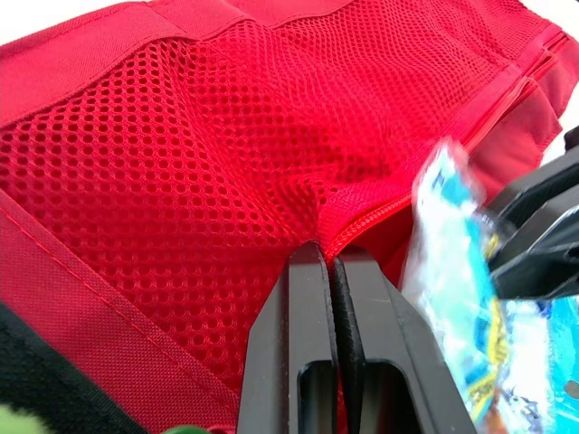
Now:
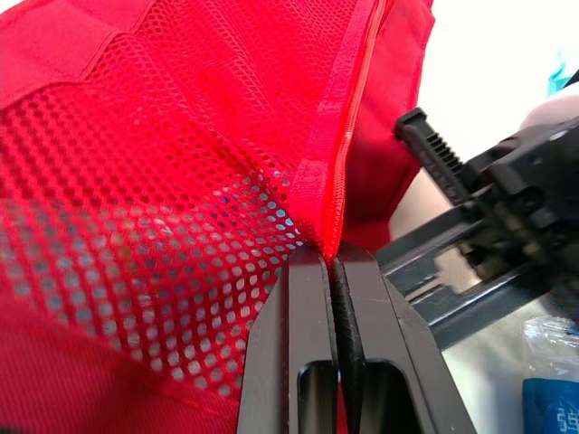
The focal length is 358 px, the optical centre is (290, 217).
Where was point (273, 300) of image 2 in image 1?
on the gripper
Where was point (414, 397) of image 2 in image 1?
on the gripper
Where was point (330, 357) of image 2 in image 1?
on the gripper
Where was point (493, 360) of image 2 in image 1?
out of view
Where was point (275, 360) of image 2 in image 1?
on the gripper
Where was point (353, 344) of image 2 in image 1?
on the gripper
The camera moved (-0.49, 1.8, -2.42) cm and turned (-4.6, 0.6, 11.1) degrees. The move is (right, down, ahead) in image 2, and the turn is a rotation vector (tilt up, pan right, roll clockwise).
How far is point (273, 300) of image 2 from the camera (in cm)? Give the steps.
In image 1: it moves with the camera, so can't triangulate
Estimated depth: about 6.9 cm
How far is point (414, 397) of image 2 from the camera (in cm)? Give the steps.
In image 1: it moves with the camera, so can't triangulate
Estimated depth: about 5.3 cm
